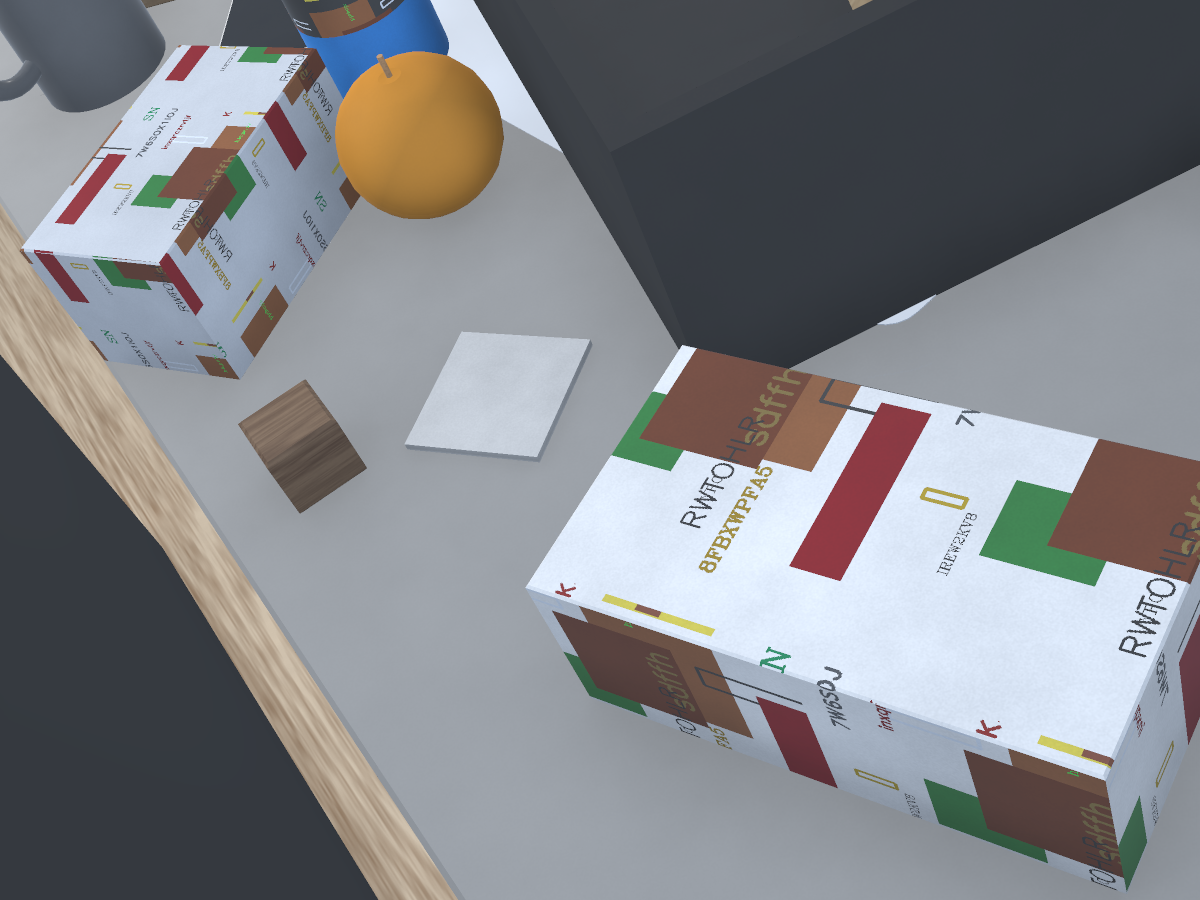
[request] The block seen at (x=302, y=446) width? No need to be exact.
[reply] Roughly 3 cm
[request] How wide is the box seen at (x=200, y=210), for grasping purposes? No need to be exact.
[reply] Roughly 10 cm
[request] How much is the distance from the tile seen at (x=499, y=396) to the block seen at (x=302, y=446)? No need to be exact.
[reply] Roughly 7 cm
